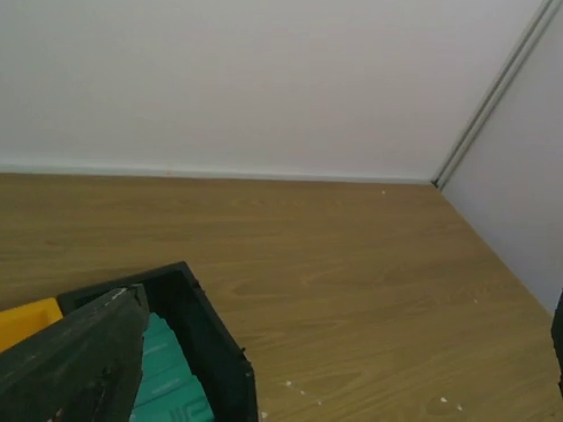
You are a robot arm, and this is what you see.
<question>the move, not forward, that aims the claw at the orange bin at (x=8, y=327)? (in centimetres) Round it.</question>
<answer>27 cm to the left and 21 cm down</answer>
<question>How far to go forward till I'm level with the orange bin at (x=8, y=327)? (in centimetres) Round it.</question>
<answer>19 cm</answer>
